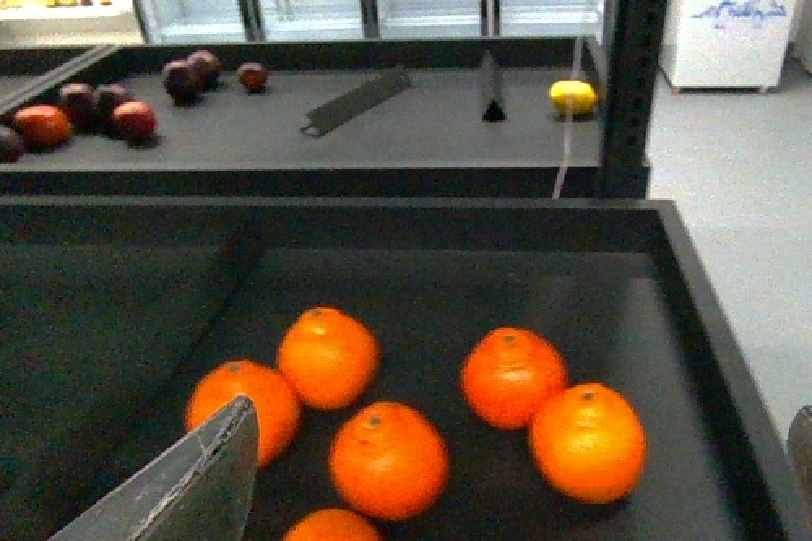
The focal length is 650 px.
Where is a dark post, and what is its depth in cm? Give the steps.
Position in the image: (640, 28)
Opposite edges: (613, 35), (660, 42)
Size in pixels = sqrt((660 - 613)**2 + (42 - 35)**2) = 48 px
True size ~ 5.3 cm
Distance from the camera = focal length * true size / size in pixels = 650 * 5.3 / 48 = 71.8 cm
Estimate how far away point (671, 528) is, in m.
0.498
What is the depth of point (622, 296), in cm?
76.8
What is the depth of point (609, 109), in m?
0.774
